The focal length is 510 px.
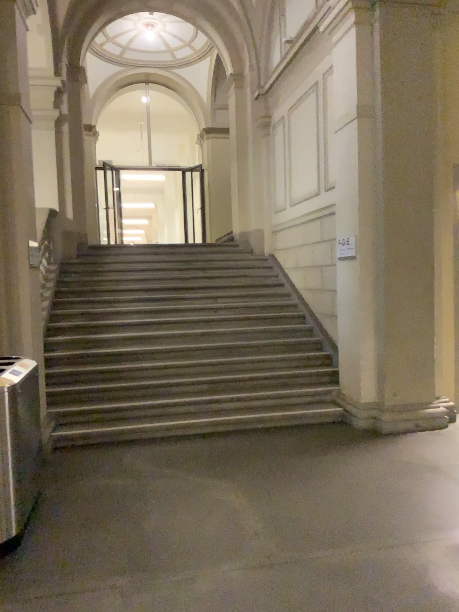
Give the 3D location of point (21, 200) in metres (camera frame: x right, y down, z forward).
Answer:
(-1.84, -0.91, 4.49)

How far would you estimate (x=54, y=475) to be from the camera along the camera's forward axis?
4062mm

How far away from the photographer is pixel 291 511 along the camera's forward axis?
11.0 ft

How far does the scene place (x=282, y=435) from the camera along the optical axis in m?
4.92

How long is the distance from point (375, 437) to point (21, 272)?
140 inches

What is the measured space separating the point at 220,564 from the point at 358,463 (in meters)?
1.73

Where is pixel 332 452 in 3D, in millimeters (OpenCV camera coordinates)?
(884, 1282, 4422)

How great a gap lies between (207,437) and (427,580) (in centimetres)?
259

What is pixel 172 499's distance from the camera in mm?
3570

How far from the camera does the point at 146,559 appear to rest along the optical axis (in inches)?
112

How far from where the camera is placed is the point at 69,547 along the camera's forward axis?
9.80 ft

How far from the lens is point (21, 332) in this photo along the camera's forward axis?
452cm

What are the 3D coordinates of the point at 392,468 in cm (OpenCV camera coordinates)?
(127, 129, 400)

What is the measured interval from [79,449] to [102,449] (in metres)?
0.22

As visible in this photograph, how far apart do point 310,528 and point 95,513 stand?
142 cm

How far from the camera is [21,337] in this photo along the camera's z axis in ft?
14.8

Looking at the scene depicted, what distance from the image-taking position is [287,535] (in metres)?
3.06
